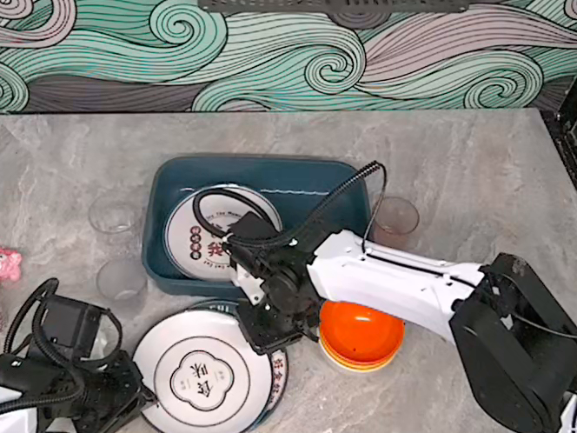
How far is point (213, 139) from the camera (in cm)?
120.4
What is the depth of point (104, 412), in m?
0.74
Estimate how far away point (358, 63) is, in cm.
122.0
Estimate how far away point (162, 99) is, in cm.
125.7
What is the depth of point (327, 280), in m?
0.65
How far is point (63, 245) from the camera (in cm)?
105.4
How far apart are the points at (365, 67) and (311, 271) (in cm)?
66.1
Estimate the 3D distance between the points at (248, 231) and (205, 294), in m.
0.27
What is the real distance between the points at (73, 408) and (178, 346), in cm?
23.6
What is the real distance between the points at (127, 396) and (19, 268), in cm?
34.7
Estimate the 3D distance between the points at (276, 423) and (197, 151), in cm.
52.3
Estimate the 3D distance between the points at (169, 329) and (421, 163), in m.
0.56
